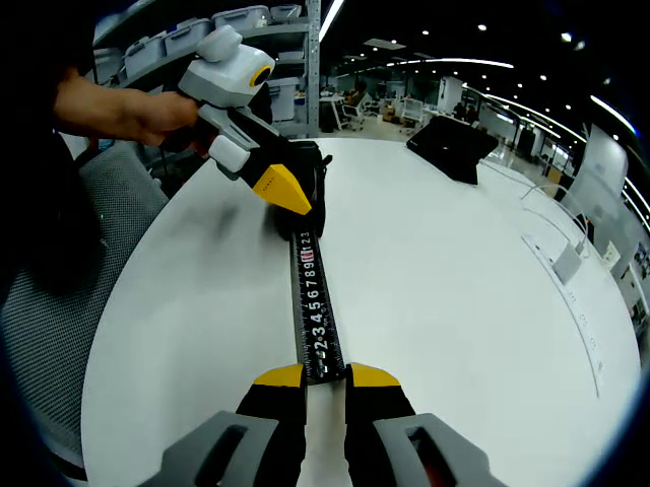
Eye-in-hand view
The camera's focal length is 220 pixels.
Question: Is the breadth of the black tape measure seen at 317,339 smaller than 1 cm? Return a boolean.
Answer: False

